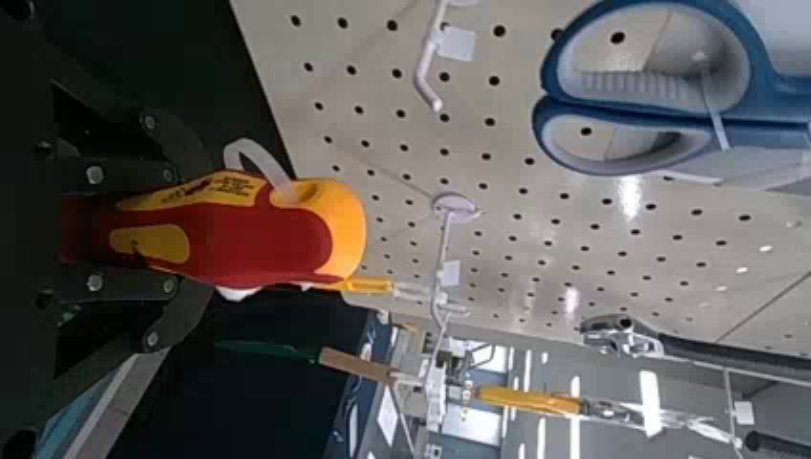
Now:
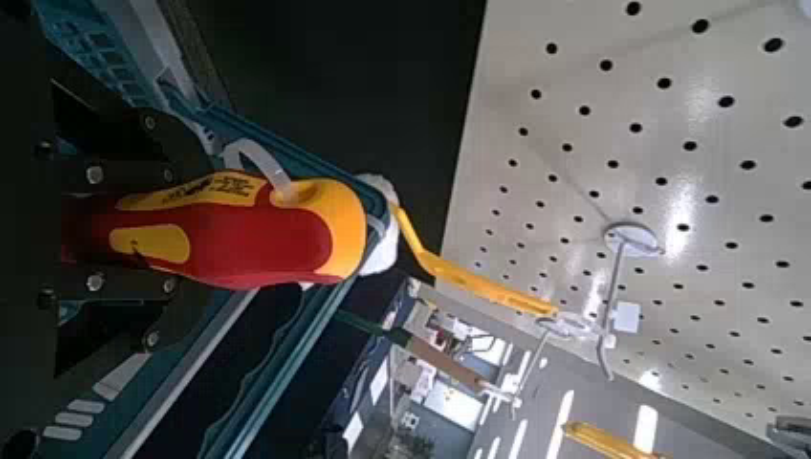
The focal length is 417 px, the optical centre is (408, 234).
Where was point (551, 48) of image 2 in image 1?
[308, 67]
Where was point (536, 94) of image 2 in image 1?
[320, 106]
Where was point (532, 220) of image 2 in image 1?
[379, 214]
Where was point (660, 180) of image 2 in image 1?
[443, 151]
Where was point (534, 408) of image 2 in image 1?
hidden
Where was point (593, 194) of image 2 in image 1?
[406, 177]
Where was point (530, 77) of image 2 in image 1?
[307, 92]
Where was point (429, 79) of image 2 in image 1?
[245, 115]
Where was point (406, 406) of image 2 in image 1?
[425, 439]
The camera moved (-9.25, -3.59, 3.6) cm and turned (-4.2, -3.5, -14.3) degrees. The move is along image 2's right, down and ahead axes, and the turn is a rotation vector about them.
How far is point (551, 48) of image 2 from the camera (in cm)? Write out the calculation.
Same point in image 1: (308, 67)
Lens distortion: small
Corrected for the turn = (308, 67) rotated by (4.2, 3.5, 14.3) degrees = (380, 15)
Shift in x = 380 - 551 = -171 px
Pixels from centre = 380 - 408 = -28 px
Depth = (focal length * move right - pixels from centre * move ahead) / shift = (417 * (-9.25) - (-28) * 3.6) / (-171) = (-3857.25 - (-100.8)) / (-171) = -3756.45 / (-171) = 22.0 cm
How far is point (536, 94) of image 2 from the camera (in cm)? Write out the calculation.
Same point in image 1: (320, 106)
Lens distortion: small
Corrected for the turn = (320, 106) rotated by (4.2, 3.5, 14.3) degrees = (383, 58)
Shift in x = 383 - 536 = -153 px
Pixels from centre = 383 - 408 = -25 px
Depth = (focal length * move right - pixels from centre * move ahead) / shift = (417 * (-9.25) - (-25) * 3.6) / (-153) = (-3857.25 - (-90)) / (-153) = -3767.25 / (-153) = 24.6 cm
